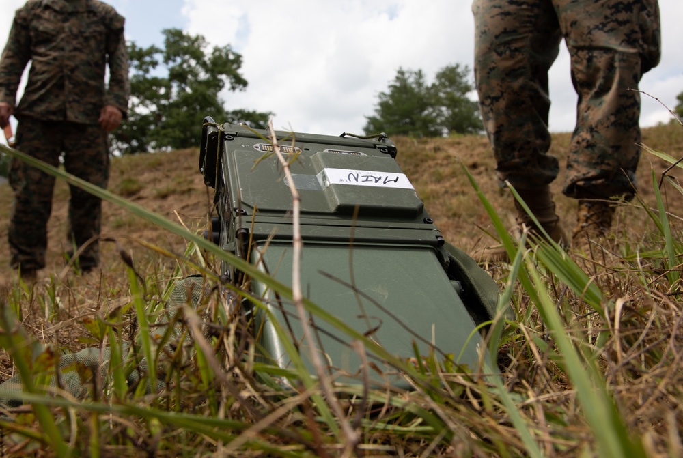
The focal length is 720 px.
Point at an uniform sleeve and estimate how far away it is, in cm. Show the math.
Location: (118, 65)
Endpoints: (117, 13), (123, 116)
Size in pixels = √((123 - 117)² + (116 - 13)²) = 103 px
Real size ≈ 57.2 cm
Depth = focal length · real size / size in pixels = 720 · 57.2 / 103 = 399.8 cm
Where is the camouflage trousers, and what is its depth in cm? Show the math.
Location: (42, 187)
Endpoints: (40, 267), (69, 123)
Size in pixels = √((69 - 40)² + (267 - 123)²) = 147 px
Real size ≈ 78.3 cm
Depth = focal length · real size / size in pixels = 720 · 78.3 / 147 = 383.5 cm
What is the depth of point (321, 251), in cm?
179.2
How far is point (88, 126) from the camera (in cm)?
385.9
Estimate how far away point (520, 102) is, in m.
2.681
